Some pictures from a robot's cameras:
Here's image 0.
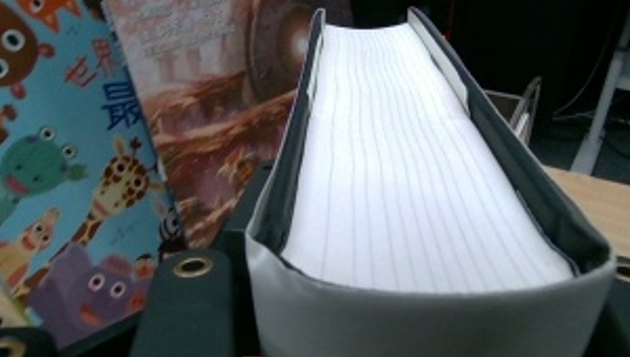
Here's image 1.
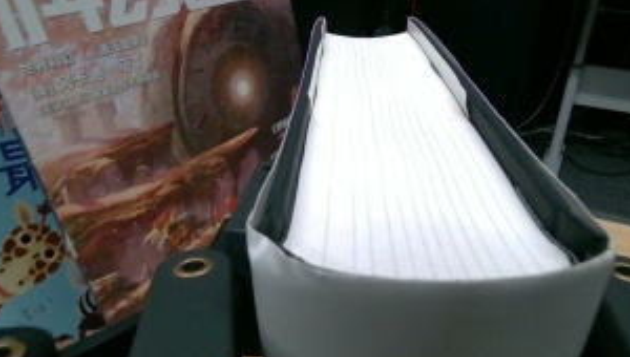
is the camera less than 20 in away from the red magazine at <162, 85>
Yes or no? yes
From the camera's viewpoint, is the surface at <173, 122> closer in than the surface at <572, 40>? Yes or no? yes
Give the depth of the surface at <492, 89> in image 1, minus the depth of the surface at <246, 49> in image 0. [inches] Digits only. 50.2
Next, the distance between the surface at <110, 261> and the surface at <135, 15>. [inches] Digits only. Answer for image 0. 5.8
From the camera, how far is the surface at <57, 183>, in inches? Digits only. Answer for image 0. 10.1
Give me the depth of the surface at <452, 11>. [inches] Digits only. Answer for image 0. 72.4
